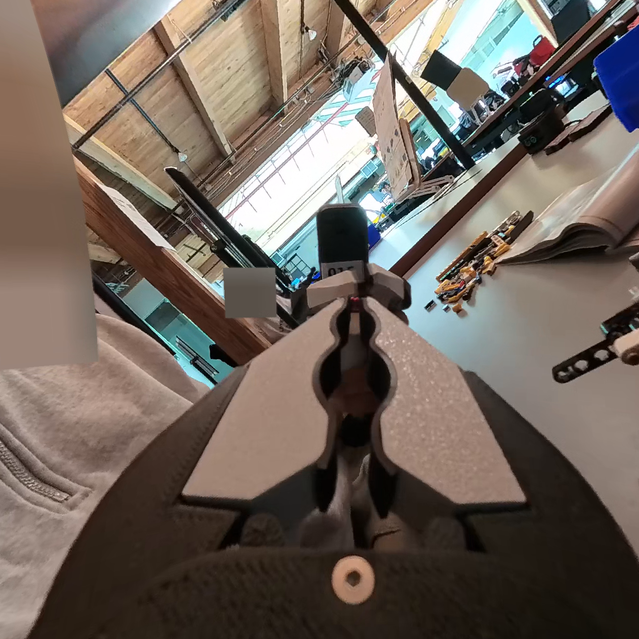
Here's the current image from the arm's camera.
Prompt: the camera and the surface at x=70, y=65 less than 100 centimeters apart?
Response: No

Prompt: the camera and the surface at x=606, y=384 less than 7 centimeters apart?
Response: No

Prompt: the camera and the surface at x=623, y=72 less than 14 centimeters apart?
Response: No

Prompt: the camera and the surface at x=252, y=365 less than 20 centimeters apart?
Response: Yes

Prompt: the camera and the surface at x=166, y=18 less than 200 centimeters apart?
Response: No

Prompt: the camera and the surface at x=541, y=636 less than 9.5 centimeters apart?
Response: Yes

